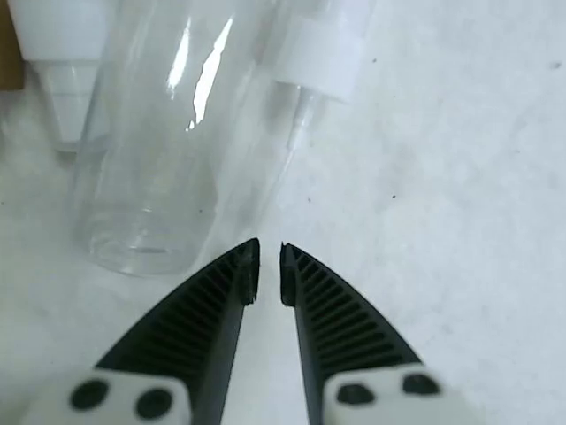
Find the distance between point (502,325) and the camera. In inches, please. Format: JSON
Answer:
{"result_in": 6.5}
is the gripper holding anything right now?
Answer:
no, nothing between its fingers
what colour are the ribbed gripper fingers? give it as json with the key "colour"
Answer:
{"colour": "black"}
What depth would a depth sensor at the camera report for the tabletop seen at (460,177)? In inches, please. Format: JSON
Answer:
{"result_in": 5.9}
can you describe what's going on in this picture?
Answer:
a two-fingered gripper is reaching in over a pale surface dotted with a few dark specks. ahead of it lie a clear, empty-looking bottle and a white cap-like piece with a thin tube coming out of it. there's also another white piece and a bit of something brown at the top left.
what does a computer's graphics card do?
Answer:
it does the calculations needed to draw images and video on the screen.
